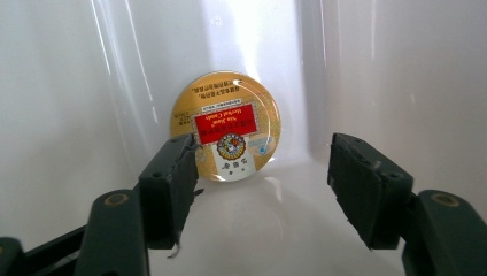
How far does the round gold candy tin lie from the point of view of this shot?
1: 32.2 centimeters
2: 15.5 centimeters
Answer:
2
